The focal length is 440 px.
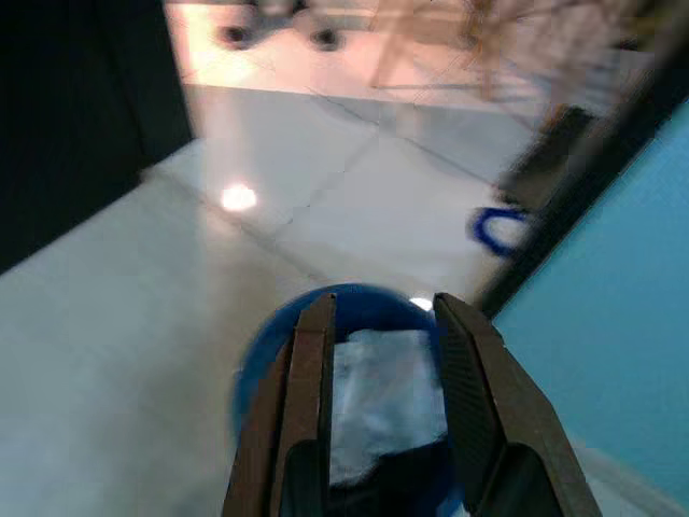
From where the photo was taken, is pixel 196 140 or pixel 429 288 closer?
pixel 429 288

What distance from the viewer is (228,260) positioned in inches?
36.70

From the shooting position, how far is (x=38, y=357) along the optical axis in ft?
2.643

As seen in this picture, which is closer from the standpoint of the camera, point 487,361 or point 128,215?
point 487,361

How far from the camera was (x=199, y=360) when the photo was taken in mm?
819

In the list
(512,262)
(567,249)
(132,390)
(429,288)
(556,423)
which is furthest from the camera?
(429,288)

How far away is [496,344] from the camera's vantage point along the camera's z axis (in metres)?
0.087

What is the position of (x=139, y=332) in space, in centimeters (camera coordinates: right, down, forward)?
(-38.6, 14.5, 83.6)

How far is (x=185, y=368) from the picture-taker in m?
0.812

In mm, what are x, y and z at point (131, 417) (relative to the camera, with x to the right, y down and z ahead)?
(-371, 282, 775)

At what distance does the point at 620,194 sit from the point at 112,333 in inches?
32.90

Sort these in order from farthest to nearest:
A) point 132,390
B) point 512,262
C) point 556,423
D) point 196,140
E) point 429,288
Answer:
point 196,140
point 429,288
point 132,390
point 512,262
point 556,423

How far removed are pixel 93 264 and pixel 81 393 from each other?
25.6 cm

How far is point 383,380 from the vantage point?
575 millimetres

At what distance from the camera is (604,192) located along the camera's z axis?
0.420m

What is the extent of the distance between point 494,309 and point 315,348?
0.596 meters

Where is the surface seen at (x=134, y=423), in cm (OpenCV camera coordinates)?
(-36.4, 29.2, 76.9)

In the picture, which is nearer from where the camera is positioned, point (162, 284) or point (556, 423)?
point (556, 423)

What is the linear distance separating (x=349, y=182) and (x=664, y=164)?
0.792 m

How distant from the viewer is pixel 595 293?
19.47 inches

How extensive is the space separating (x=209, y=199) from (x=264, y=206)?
4.96 inches

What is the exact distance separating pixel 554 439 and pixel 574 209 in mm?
444

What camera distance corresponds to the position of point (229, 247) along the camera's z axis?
0.950m
